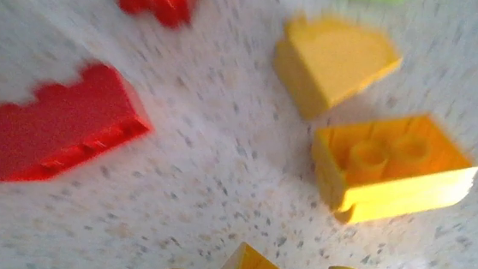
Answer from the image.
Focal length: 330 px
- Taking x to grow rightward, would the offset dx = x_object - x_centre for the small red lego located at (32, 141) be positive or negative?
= negative
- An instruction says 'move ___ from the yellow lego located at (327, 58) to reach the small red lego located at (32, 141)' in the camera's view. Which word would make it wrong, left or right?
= right
